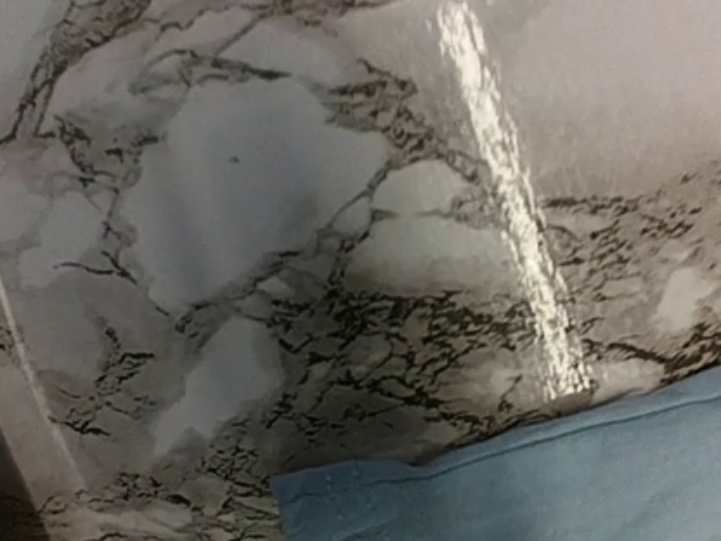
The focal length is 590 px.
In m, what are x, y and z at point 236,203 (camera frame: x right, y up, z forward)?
(-0.025, 0.014, 0.118)

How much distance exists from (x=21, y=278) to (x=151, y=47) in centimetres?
6.2

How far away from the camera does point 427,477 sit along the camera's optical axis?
121 mm

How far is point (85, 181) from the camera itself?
0.394 ft

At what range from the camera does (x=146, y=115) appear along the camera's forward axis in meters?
0.117

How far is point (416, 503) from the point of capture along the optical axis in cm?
12.1

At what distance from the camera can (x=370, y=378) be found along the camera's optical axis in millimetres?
120

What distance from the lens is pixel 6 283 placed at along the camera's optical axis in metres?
0.125

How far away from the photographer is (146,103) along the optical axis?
0.382ft

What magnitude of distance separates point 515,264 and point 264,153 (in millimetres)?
55

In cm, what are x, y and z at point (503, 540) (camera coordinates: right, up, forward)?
(3.2, -6.2, 12.2)

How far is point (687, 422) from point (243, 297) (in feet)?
0.334

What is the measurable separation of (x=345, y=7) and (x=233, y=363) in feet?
0.254

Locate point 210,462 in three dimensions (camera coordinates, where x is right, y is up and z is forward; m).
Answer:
(-0.035, -0.043, 0.126)

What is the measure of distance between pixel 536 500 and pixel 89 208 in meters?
0.119

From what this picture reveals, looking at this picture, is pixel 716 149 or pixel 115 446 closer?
pixel 716 149

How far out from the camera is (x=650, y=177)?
0.109 m

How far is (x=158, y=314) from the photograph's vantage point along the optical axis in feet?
0.402

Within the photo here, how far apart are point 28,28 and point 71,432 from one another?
3.83 inches
